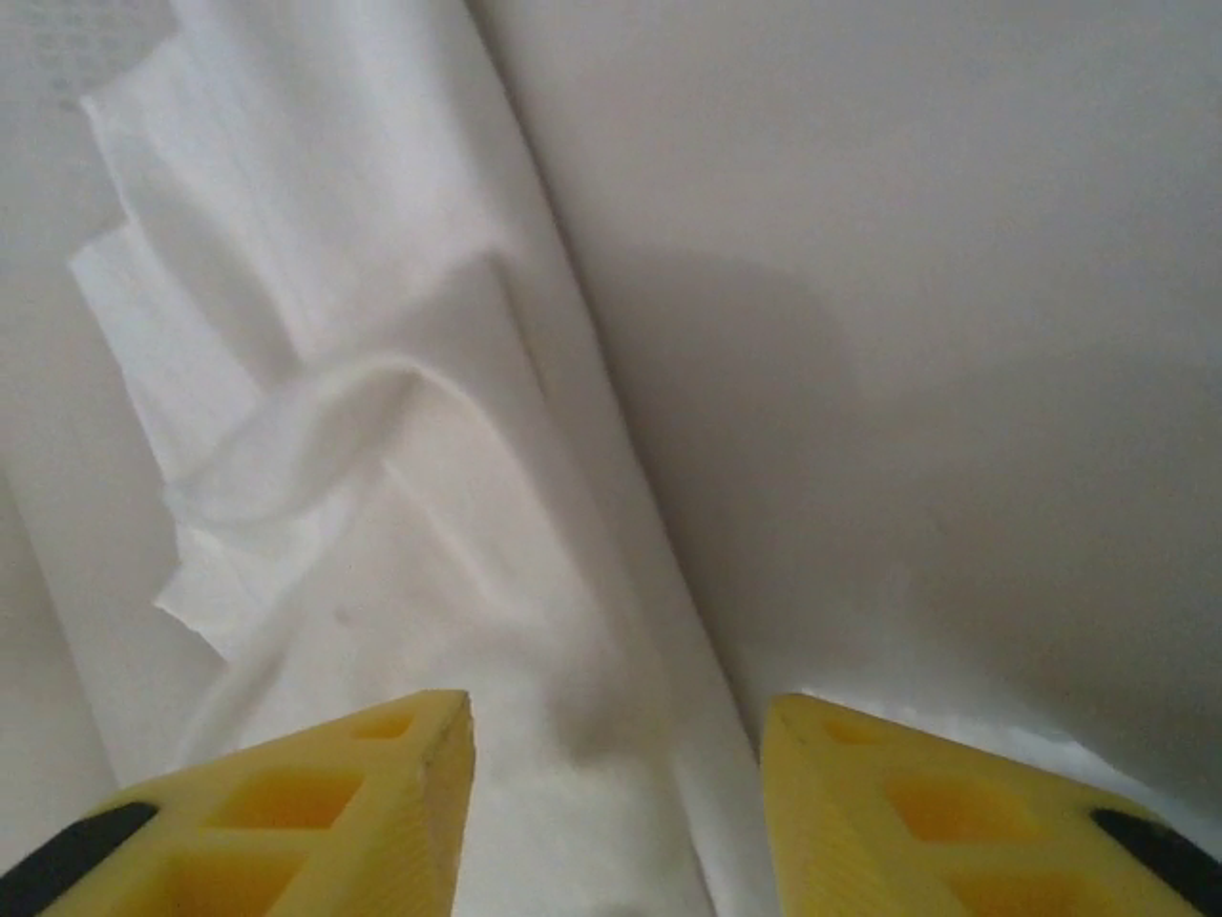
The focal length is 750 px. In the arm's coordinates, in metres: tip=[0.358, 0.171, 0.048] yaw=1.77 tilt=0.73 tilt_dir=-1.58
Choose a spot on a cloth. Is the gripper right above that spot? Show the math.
Cloth: pixel (333, 295)
Where the gripper would land: (756, 624)
Gap right in the image ≈ -0.113 m
Gap up in the image ≈ 0.041 m
Image right, in the arm's axes = (cos(yaw), sin(yaw)) = (cos(1.77), sin(1.77)) = (-0.198, 0.980)
Image up, in the arm's axes = (-sin(yaw), cos(yaw)) = (-0.980, -0.198)
Move = gap right × image right + gap up × image up = -0.113 × (-0.198, 0.980) + 0.041 × (-0.980, -0.198) = (-0.018, -0.119) m
Goal = tip + move = (0.358, 0.171) + (-0.018, -0.119) = (0.340, 0.052) m
Length of the move = √((-0.018)² + (-0.119)²) = 0.120 m
Lined up (within 0.02 m)? 0.120 ≥ 0.02, so no
